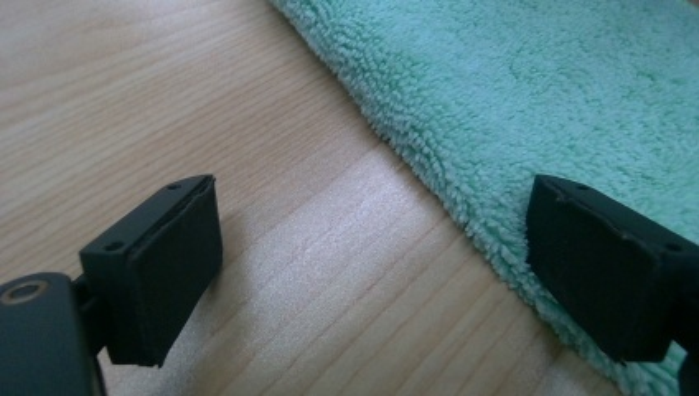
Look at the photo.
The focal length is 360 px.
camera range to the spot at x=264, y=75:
125 millimetres
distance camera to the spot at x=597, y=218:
72 millimetres
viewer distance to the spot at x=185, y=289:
74 millimetres
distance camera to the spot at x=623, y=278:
66 millimetres
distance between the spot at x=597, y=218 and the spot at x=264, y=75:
107 millimetres
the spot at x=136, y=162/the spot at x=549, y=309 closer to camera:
the spot at x=549, y=309
